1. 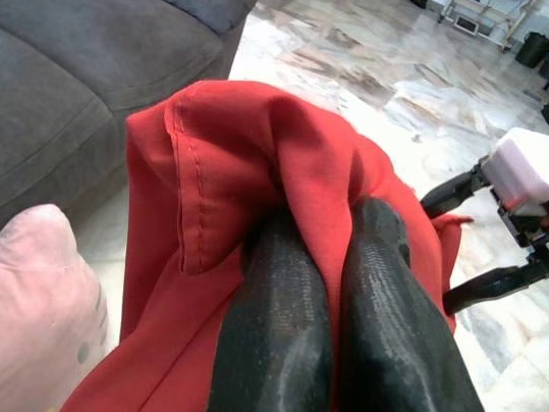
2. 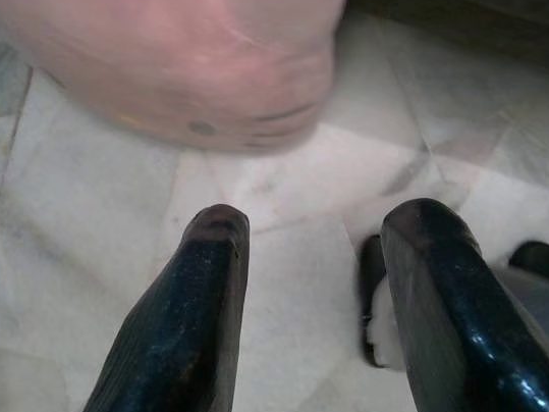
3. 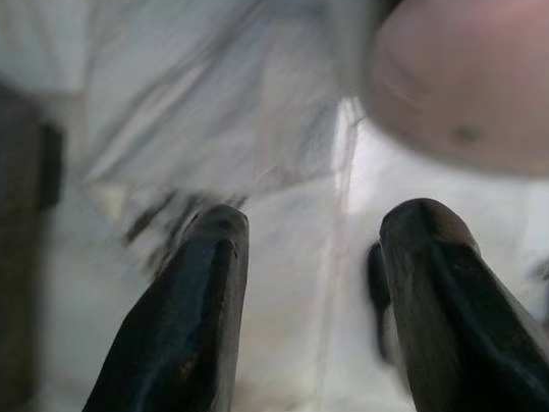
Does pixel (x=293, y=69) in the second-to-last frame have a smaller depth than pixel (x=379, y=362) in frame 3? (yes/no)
yes
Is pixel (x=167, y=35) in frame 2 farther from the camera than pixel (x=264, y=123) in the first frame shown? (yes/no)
yes
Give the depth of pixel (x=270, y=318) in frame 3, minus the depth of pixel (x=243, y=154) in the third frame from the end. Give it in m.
0.564 m
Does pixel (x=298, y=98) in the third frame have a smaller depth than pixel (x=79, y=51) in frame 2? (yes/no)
no
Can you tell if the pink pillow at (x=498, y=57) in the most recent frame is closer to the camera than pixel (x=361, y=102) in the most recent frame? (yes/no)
yes
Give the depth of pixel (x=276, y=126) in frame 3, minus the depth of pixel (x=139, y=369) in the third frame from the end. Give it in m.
0.517 m
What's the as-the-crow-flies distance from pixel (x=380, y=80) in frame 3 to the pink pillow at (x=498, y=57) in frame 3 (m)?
about 0.211 m
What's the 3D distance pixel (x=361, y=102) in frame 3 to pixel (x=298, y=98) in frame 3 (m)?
about 0.092 m
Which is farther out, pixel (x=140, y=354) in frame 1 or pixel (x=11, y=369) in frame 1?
pixel (x=11, y=369) in frame 1
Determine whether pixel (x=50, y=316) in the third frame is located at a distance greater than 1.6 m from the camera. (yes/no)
no
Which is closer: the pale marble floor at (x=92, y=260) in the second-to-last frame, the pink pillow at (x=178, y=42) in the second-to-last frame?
the pink pillow
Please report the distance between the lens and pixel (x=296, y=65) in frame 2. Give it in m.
about 0.358 m
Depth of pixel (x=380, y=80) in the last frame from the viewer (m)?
about 0.574 m
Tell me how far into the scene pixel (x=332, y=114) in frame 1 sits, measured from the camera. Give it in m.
about 0.076 m
